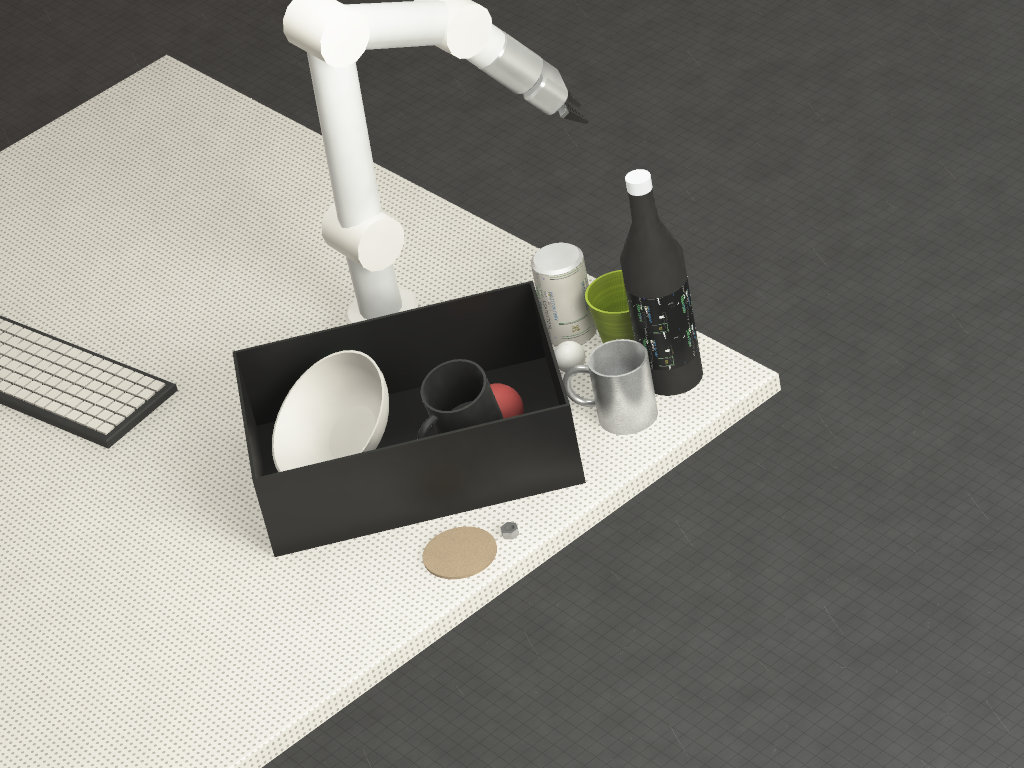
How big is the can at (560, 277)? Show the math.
Real size: about 12.4 cm
Edges: (553, 244), (573, 340)
Size in pixels = sqrt((573 - 553)^2 + (340 - 244)^2) = 98 px
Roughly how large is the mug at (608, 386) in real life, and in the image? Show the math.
Real size: about 11.0 cm
Edges: (601, 344), (617, 434)
Size in pixels = sqrt((617 - 601)^2 + (434 - 344)^2) = 91 px
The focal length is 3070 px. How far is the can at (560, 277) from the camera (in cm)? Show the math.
Distance = focal length * real size / size in pixels = 3070 * 12.4 / 98 = 388.4 cm
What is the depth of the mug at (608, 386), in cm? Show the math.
Distance = focal length * real size / size in pixels = 3070 * 11.0 / 91 = 371.1 cm
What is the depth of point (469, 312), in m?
3.795
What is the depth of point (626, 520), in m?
4.817
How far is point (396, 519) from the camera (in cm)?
363.9
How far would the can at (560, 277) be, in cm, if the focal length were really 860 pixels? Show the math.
Distance = focal length * real size / size in pixels = 860 * 12.4 / 98 = 108.8 cm
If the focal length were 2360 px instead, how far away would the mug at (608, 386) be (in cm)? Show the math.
Distance = focal length * real size / size in pixels = 2360 * 11.0 / 91 = 285.3 cm
